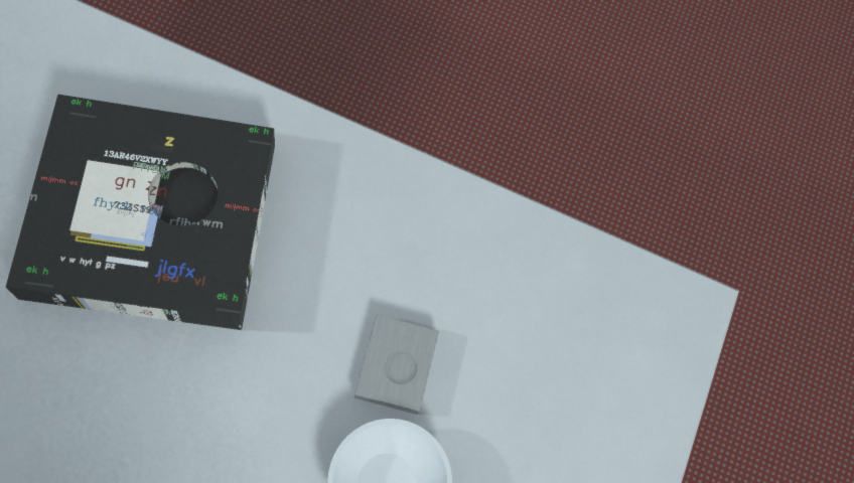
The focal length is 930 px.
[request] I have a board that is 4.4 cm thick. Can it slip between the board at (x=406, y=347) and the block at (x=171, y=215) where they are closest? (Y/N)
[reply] Y
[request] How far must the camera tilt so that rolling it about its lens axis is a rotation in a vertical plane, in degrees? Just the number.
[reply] 70
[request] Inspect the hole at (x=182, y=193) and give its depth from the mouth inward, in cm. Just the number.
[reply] 0.9
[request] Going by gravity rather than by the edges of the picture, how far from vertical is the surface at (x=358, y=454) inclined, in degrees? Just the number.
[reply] 45
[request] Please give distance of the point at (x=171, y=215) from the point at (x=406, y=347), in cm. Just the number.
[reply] 19.7
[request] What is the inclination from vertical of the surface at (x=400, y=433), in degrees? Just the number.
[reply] 35
